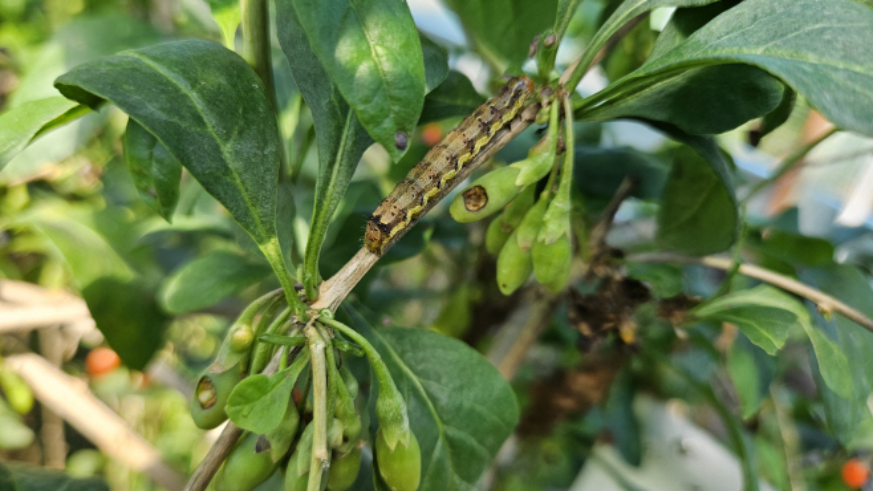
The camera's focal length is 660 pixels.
Looking through the camera, the green leaf at (198, 120) is about 8.5 cm away.
Between point (833, 32) and point (415, 380), the one more in the foreground is point (833, 32).
From the lens, the green unripe berry at (486, 195) is about 9.4 cm away.
The estimated depth of point (212, 126) from the camera is 8.6 cm.
Point (425, 396) sits 10.4 cm from the camera.
The distance of the green unripe berry at (486, 195) from the green leaf at (198, 120) is about 4.0 cm.
Straight-line distance, point (425, 396) to point (415, 380): 0.3 cm.
The estimated distance from point (212, 126) to point (833, 32) is 7.6 cm.
